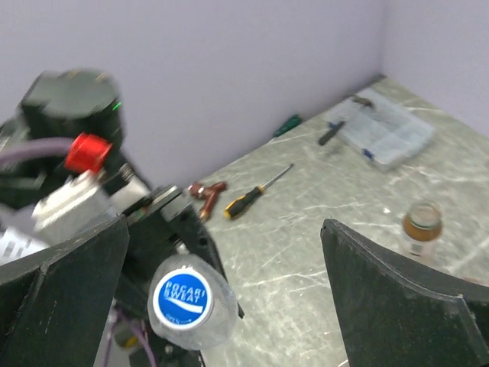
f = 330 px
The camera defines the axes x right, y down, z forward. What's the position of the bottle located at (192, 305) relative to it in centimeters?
(-2.1, 6.1, 16.4)
